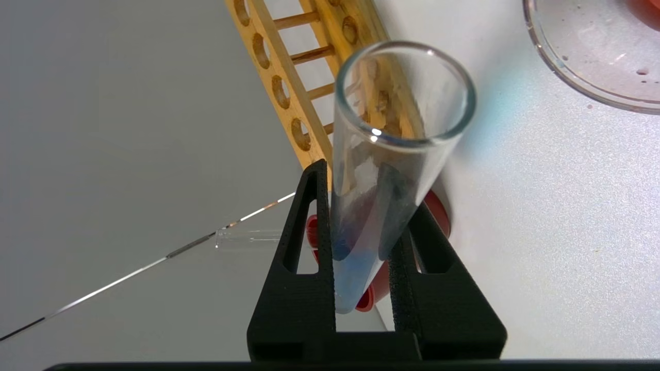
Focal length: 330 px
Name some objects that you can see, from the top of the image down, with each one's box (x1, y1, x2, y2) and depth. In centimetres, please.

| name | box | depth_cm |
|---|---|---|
| clear glass dish | [523, 0, 660, 114] | 12.3 |
| wooden test tube rack | [225, 0, 423, 189] | 24.8 |
| thin metal rod | [273, 11, 320, 30] | 25.5 |

